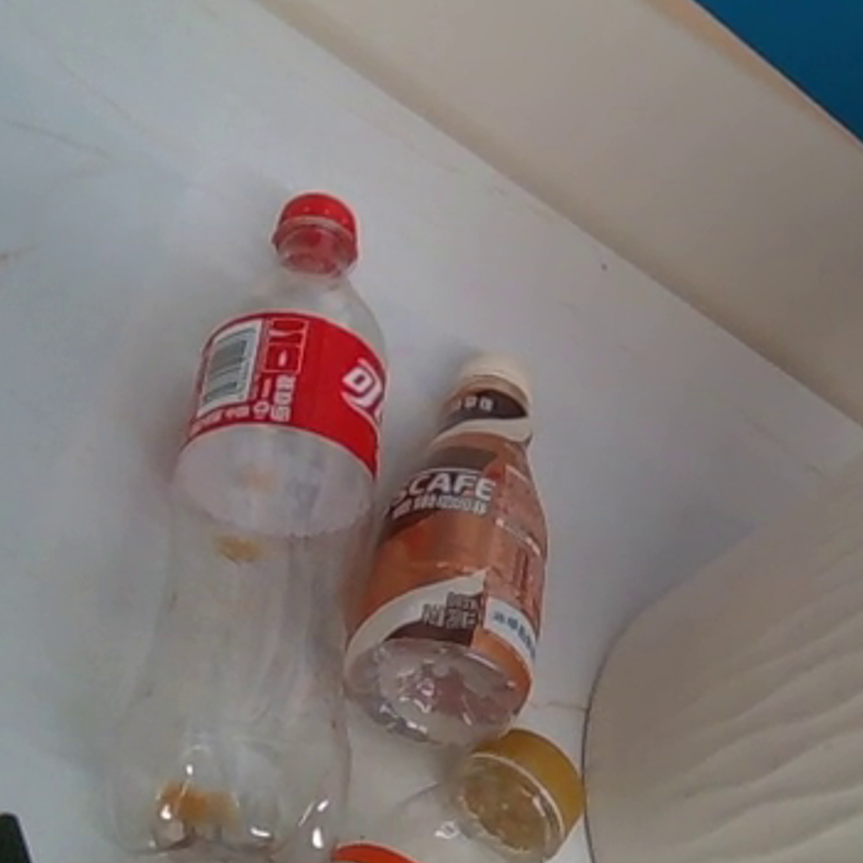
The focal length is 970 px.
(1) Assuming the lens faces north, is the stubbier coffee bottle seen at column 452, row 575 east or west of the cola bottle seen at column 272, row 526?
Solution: east
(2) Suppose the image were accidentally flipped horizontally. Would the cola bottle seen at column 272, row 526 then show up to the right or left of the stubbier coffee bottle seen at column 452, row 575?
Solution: right
